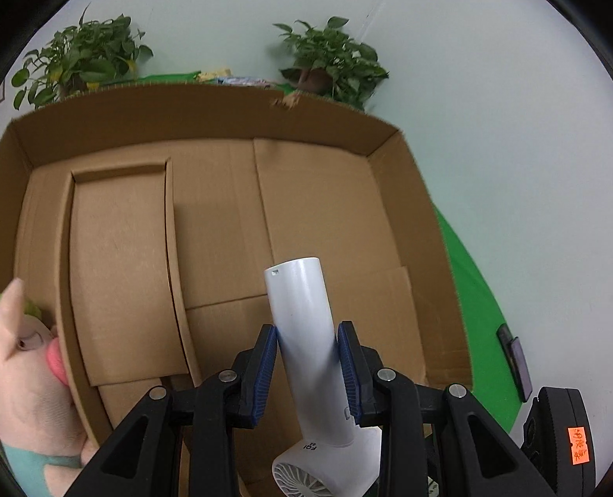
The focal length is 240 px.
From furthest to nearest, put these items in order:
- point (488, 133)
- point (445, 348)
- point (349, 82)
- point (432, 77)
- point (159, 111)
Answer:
1. point (349, 82)
2. point (432, 77)
3. point (488, 133)
4. point (445, 348)
5. point (159, 111)

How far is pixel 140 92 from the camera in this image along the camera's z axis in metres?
0.15

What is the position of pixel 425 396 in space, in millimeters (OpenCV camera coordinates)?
(40, 49, 63)

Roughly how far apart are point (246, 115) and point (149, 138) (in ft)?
0.37

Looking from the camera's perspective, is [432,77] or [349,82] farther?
[349,82]

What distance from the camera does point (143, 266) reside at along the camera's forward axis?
0.442 feet

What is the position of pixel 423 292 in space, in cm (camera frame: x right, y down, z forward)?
(15.3, 5.6, 28.5)

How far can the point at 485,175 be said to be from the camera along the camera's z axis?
536 mm

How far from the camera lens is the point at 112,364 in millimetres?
104

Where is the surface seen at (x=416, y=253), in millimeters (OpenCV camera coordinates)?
(145, 5, 295)

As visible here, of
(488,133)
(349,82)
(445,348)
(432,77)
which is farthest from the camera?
(349,82)

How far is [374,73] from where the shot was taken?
75.4cm

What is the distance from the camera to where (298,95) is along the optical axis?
0.23 meters

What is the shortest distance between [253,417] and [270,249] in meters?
0.19

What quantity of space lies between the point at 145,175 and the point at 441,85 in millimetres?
883

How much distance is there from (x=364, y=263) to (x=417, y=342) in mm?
131

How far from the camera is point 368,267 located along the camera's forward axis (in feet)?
0.94

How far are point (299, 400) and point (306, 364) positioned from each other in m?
0.02

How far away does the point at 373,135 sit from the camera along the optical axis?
31.8cm

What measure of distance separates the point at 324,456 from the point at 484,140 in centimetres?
79.5

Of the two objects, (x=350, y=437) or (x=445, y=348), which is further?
(x=445, y=348)

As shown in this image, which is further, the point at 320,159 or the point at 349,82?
the point at 349,82

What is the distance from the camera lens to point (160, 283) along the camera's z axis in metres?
0.14
